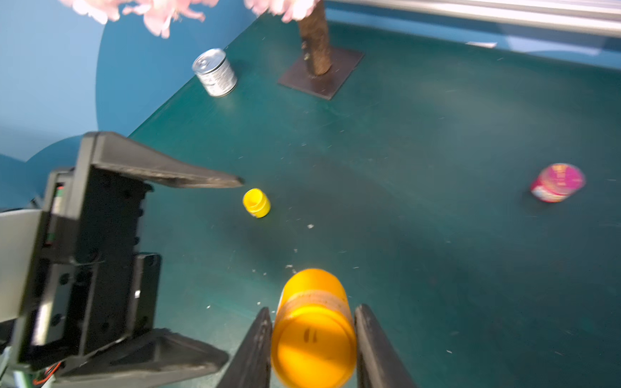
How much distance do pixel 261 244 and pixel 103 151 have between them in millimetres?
252

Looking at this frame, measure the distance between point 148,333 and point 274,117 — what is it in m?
0.402

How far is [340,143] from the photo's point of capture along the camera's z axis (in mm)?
420

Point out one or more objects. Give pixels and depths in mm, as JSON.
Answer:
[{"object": "orange paint jar", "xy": [312, 351], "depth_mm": 84}, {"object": "small yellow jar", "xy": [256, 203], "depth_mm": 362}]

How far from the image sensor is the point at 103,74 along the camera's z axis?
491 millimetres

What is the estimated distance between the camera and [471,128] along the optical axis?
1.277 feet

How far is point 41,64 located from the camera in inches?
16.68

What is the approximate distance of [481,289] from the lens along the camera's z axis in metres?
0.283

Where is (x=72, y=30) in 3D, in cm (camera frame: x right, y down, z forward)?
(-44.4, -28.3, 43.3)

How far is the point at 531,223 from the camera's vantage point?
1.005 feet

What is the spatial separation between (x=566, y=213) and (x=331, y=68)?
1.464ft

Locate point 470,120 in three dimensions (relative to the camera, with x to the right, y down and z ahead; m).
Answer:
(0.265, -0.113, 0.396)

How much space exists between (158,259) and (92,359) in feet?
0.201

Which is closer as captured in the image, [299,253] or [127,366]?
[127,366]

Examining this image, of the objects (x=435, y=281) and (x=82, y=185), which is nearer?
(x=82, y=185)

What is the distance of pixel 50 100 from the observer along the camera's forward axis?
45.0 centimetres

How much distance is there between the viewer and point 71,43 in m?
0.440

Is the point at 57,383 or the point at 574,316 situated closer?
the point at 57,383
